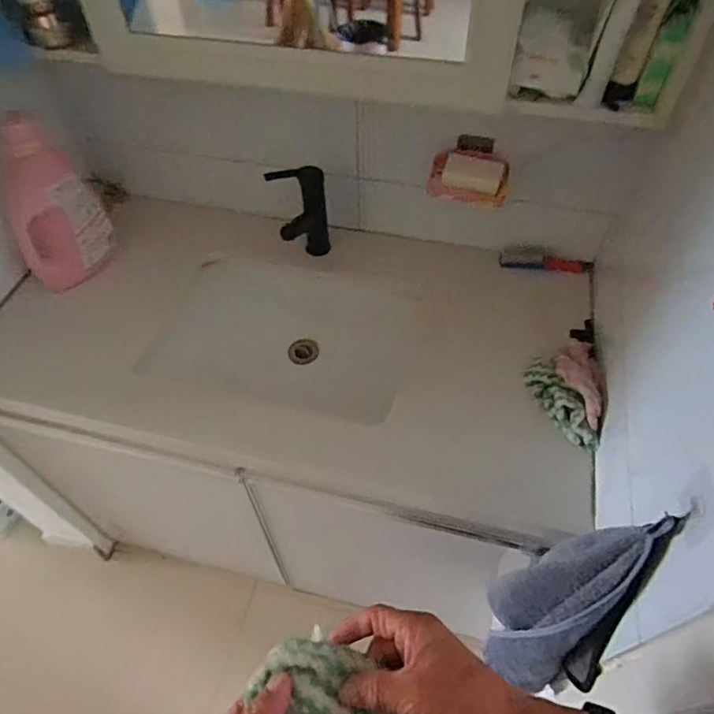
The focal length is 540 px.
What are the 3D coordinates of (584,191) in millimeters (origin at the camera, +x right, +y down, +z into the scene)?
(393, -287, 933)

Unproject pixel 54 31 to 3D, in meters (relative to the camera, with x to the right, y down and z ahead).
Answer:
(-0.472, -0.509, 0.843)

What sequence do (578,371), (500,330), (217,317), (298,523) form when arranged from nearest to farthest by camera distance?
(578,371) < (500,330) < (217,317) < (298,523)

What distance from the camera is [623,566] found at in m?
0.53

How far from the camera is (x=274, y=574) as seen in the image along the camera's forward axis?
1.43 m

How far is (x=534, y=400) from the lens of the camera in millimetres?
856

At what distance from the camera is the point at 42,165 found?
2.928 feet

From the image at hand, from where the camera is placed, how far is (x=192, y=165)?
1068 millimetres

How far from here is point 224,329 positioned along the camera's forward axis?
1086 millimetres

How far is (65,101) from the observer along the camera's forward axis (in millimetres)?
1002

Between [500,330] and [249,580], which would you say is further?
[249,580]

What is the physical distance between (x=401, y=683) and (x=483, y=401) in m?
0.60

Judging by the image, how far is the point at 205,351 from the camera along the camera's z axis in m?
1.07

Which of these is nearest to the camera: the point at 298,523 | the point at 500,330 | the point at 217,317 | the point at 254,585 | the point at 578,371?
the point at 578,371

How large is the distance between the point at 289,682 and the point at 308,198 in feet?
2.62

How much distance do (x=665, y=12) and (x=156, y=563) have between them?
5.328 feet

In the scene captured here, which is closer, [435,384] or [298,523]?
[435,384]

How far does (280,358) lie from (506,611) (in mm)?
626

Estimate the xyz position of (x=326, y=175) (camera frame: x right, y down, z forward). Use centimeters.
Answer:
(-5.8, -34.5, 102.3)

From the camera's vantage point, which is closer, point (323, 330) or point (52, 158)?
point (52, 158)

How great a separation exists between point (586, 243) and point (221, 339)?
718 millimetres

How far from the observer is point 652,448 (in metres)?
0.58

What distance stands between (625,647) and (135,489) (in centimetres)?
124.2
